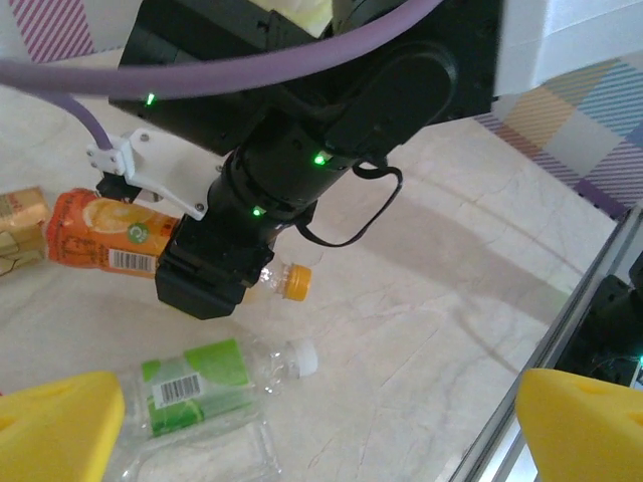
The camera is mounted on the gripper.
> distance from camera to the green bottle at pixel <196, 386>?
Approximately 28.6 centimetres
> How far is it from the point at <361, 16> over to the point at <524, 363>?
Approximately 41.1 centimetres
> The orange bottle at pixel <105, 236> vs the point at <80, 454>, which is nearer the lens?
The point at <80, 454>
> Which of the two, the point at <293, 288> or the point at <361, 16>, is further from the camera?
The point at <293, 288>
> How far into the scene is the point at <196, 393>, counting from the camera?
Approximately 28.4 centimetres
